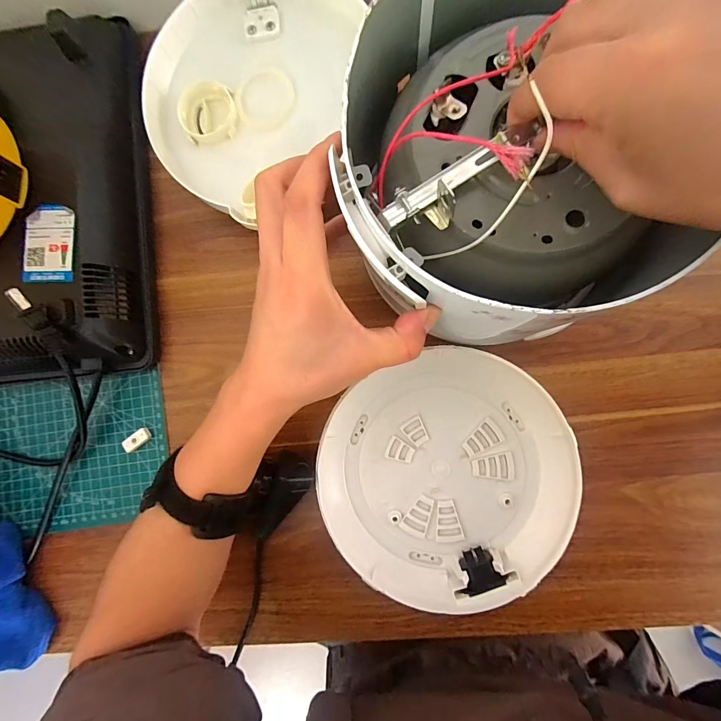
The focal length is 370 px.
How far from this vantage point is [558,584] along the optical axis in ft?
1.04

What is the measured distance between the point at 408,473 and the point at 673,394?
23.8 centimetres

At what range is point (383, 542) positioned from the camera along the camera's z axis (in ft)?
1.06

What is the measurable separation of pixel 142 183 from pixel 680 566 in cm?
59.3

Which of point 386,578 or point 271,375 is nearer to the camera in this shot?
point 271,375

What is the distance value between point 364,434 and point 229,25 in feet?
1.26

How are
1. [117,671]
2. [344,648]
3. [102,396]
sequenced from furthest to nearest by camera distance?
1. [344,648]
2. [102,396]
3. [117,671]

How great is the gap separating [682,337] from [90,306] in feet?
1.67

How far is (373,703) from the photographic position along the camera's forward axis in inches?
10.19

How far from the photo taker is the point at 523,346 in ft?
1.09

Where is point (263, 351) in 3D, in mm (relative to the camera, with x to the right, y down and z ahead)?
(-59, -6, 225)

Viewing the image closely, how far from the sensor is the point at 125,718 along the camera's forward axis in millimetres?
203

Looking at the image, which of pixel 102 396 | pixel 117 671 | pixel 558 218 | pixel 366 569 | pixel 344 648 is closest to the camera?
pixel 558 218

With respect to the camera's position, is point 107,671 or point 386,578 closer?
point 107,671

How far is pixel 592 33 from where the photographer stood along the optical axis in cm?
14.6

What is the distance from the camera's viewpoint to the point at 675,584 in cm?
30.9

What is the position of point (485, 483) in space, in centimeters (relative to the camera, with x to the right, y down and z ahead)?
(10.6, 10.5, 31.5)

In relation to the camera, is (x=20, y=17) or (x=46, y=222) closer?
(x=46, y=222)

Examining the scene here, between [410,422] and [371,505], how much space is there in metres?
0.08

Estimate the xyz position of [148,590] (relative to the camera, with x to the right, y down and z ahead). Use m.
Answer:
(-0.145, 0.158, 0.255)

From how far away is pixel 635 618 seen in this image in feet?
1.02

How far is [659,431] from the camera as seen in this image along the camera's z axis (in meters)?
0.32

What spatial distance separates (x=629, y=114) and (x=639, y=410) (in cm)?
27.1
